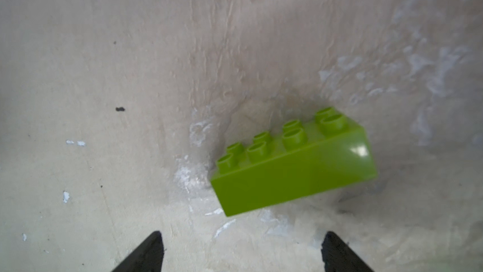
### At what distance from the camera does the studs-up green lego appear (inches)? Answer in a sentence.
The scene depth at the studs-up green lego is 2.8 in.

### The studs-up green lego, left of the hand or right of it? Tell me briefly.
The studs-up green lego lies to the gripper's right.

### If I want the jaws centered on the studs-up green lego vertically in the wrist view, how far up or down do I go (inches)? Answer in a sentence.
Aligning the fingers with the studs-up green lego, as seen in the wrist camera, takes a vertical move of 1.9 in up.

